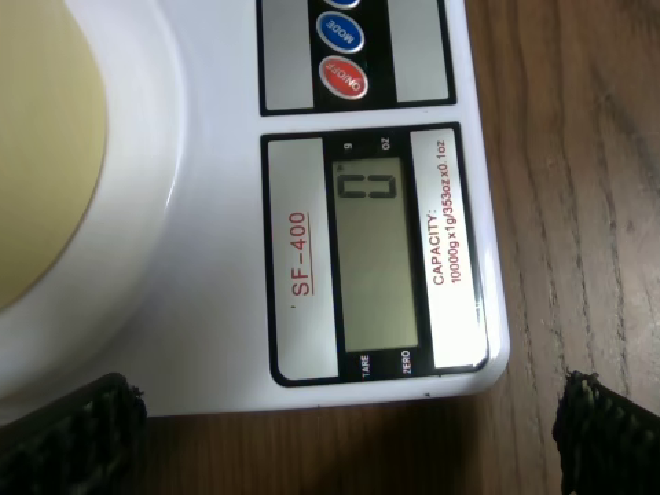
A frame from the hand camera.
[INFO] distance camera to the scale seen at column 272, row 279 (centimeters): 11.9
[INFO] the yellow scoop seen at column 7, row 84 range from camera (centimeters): 7.5
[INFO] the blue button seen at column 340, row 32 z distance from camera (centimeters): 13.4
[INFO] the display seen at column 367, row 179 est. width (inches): 0.7
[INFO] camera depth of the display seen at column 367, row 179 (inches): 4.9
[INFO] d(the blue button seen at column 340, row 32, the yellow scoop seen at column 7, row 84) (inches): 3.5
